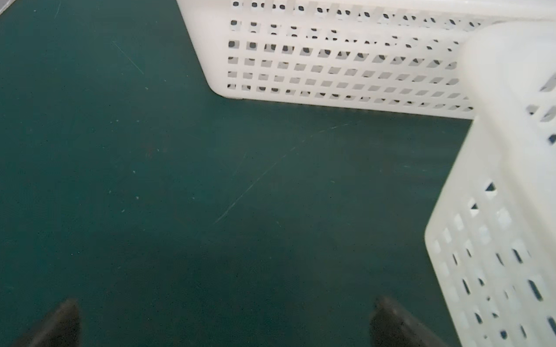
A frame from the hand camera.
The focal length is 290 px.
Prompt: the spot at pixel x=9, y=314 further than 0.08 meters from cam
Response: Yes

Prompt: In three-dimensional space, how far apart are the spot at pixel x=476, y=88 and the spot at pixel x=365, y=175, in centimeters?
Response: Roughly 10.5 centimeters

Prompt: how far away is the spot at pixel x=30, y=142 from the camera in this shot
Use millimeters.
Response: Roughly 172 millimeters

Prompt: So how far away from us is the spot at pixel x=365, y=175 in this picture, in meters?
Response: Roughly 0.206 meters

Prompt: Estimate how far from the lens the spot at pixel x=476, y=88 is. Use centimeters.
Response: Roughly 10.5 centimeters

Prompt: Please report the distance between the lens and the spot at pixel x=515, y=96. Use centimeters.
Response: Roughly 10.3 centimeters

